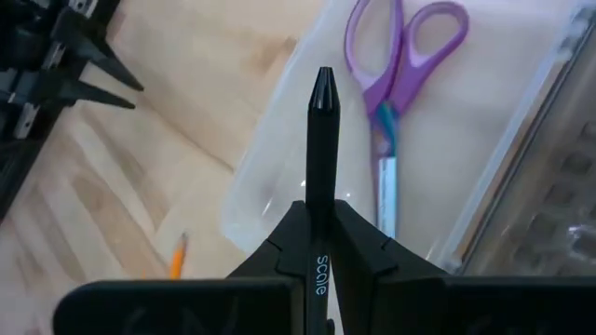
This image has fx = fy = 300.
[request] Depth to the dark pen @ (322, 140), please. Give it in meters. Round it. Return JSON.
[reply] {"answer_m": 0.09}
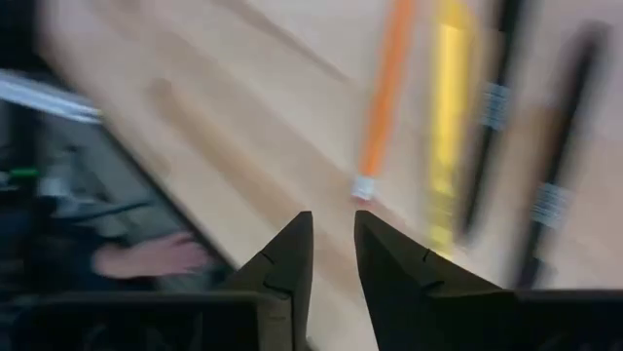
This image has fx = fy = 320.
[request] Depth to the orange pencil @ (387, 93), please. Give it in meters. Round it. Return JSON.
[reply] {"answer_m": 0.16}
